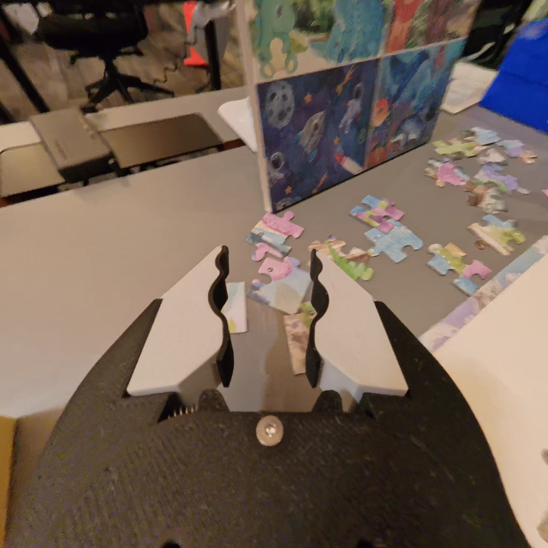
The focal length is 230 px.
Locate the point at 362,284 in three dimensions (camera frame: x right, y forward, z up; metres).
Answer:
(0.081, 0.212, -0.010)

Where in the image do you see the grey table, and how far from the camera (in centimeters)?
(118, 252), 21.4 centimeters

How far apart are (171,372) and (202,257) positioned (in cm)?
16.2

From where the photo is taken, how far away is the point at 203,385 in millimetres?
66

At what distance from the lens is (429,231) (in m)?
0.253

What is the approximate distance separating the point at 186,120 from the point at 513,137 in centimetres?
52.8

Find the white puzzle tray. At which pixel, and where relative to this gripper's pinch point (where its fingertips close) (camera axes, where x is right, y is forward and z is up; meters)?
(489,356), offset (0.170, 0.029, -0.079)

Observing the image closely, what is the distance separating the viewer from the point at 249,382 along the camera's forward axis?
0.531 feet

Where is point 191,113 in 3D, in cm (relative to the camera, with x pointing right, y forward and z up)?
(-13.0, 36.1, 25.1)

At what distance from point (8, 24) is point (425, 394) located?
422.4cm

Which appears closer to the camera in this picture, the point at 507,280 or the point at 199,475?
the point at 199,475

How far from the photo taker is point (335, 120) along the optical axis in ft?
0.767

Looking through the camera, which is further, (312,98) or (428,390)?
(312,98)

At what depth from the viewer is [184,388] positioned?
6.2 cm

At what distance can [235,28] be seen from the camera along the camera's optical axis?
2.649m

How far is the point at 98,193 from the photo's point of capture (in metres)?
0.254

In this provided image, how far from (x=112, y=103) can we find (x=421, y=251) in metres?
2.351

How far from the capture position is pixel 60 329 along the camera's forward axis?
0.569 feet

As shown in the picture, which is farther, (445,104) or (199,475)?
(445,104)
